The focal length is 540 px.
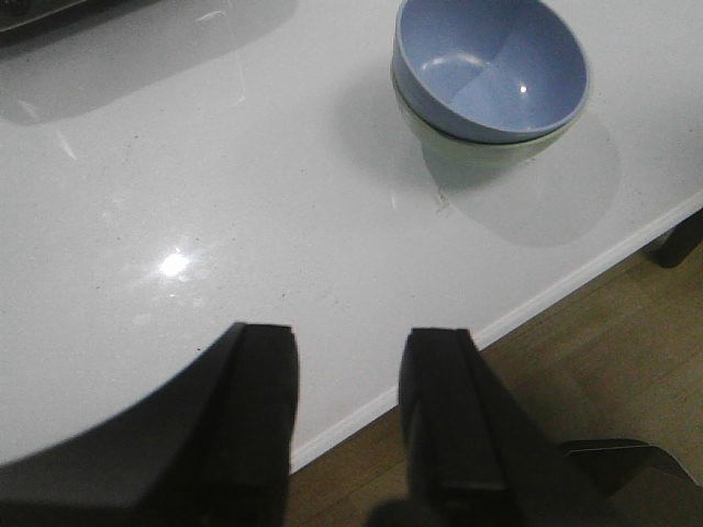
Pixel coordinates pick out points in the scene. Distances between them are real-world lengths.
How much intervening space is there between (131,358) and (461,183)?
0.25m

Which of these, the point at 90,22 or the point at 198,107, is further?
the point at 90,22

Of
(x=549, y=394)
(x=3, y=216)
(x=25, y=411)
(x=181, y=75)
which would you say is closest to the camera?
(x=25, y=411)

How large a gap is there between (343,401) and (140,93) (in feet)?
0.98

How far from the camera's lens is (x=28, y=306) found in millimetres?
361

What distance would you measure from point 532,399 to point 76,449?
1.12 m

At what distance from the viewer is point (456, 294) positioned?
35.2cm

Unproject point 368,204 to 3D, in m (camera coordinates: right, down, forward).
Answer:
(0.012, -0.025, 0.385)

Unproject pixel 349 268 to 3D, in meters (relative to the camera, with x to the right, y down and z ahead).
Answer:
(-0.002, 0.020, 0.363)

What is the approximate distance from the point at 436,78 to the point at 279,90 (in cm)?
12.7

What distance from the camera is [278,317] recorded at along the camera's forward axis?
1.147 feet

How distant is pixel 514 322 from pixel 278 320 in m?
0.15

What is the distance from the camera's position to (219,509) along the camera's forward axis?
7.4cm

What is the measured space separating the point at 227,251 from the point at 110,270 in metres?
0.08

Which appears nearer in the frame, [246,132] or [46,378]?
[46,378]

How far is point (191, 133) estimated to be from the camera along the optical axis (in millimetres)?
423

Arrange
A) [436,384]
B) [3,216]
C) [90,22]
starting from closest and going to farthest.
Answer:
[436,384]
[3,216]
[90,22]

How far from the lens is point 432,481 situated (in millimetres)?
78

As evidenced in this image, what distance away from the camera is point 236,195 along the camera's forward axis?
39.4 cm

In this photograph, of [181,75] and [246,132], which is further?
[181,75]

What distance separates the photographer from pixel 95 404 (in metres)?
0.33

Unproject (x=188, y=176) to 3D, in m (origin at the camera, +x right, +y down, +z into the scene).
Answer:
(-0.123, -0.047, 0.404)

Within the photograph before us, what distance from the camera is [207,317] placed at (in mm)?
352
